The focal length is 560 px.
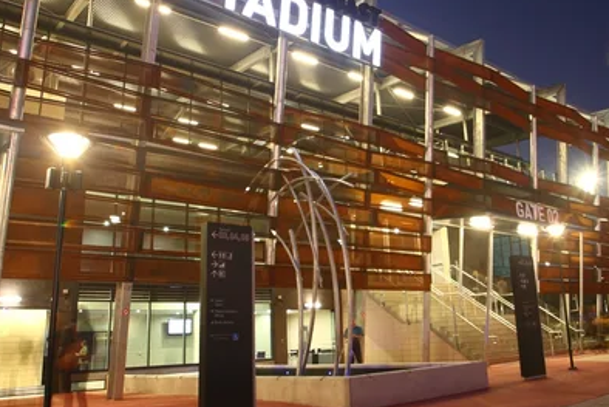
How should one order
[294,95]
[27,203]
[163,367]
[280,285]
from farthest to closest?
[294,95] > [163,367] > [280,285] > [27,203]

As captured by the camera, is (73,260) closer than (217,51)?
Yes

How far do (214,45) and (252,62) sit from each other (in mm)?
1609

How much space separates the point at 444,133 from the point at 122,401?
2310cm

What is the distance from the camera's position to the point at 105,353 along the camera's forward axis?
21.6 m

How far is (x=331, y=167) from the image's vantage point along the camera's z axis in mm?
19851

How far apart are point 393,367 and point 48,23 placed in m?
16.6

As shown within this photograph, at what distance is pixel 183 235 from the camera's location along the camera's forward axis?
16014 millimetres

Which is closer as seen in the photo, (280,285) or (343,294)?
(280,285)

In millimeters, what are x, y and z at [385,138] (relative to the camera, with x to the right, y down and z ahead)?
(3163, -2493, 21176)

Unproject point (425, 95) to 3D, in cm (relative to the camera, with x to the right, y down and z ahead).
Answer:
(521, -461, 2334)

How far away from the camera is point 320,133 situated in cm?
1912

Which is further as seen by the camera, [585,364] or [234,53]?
[234,53]

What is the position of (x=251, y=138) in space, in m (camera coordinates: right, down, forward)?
(-1.52, -1.99, 17.41)

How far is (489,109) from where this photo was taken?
25.6 metres

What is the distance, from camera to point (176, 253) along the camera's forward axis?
16199 millimetres

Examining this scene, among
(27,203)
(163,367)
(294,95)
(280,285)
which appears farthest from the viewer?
(294,95)

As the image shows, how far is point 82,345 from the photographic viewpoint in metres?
10.1

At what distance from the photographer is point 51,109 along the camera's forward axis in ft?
60.2

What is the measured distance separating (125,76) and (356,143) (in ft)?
27.7

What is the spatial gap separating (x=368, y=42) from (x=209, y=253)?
45.2 feet

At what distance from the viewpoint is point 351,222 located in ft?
65.8

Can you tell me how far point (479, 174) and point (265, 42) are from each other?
37.7 ft
